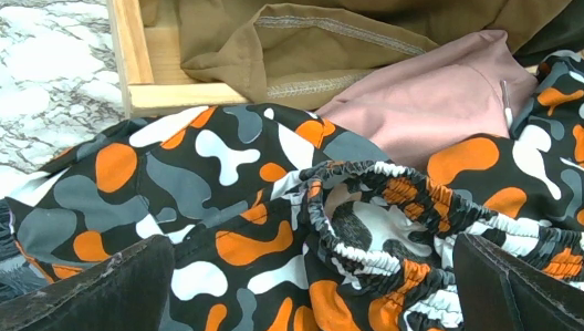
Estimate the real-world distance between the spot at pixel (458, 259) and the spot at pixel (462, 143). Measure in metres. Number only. 0.155
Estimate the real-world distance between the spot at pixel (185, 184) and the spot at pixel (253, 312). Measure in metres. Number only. 0.090
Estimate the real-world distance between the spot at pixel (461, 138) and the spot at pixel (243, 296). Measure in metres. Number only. 0.160
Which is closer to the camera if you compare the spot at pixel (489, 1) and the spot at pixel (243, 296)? spot at pixel (243, 296)
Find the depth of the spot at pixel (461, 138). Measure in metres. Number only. 0.284
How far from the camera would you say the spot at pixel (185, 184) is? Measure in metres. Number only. 0.275
